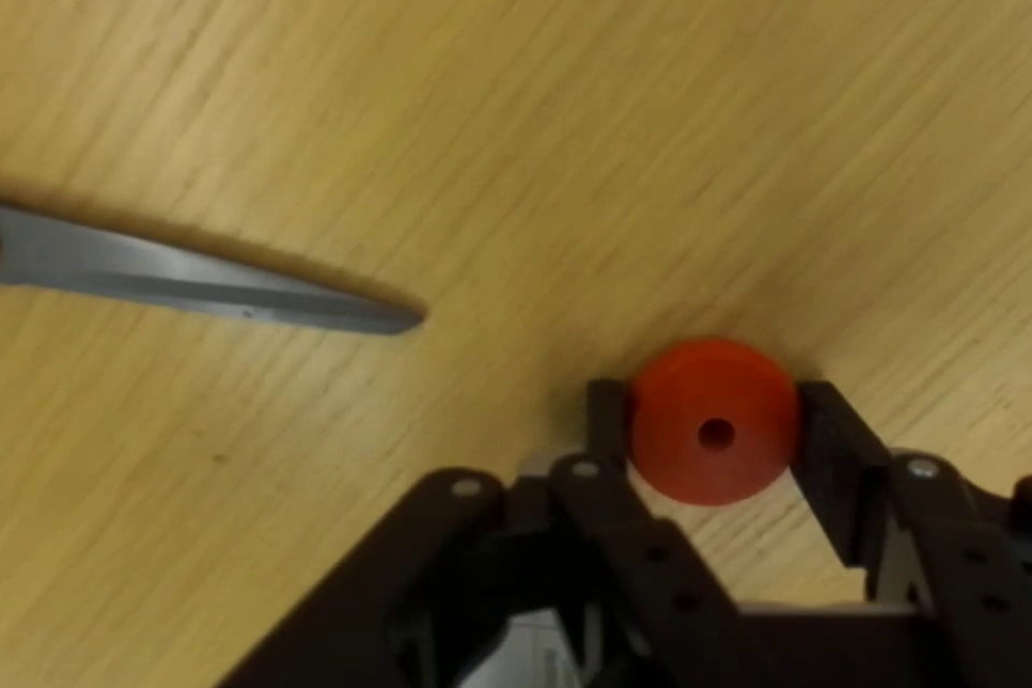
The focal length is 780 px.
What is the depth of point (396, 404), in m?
0.168
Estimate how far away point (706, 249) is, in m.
0.157
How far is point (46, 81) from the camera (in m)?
0.141
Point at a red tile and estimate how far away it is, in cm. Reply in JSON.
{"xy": [716, 469], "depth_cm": 16.4}
